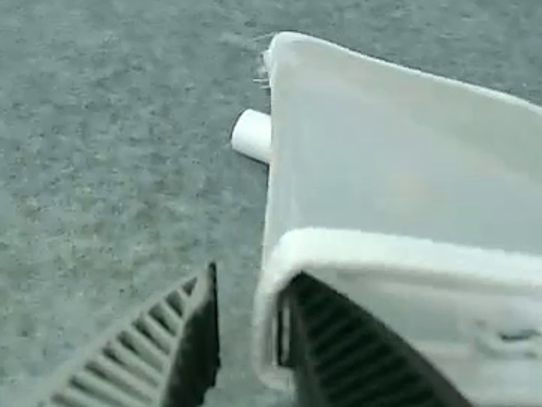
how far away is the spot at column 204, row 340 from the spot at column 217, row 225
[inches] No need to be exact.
About 5 inches
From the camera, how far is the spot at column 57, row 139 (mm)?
About 274 millimeters
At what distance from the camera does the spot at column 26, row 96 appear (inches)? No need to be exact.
About 11 inches
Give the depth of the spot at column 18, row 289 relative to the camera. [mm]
About 226 millimeters
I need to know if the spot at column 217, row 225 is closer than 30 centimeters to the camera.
Yes
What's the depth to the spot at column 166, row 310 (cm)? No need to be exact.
About 11 centimeters
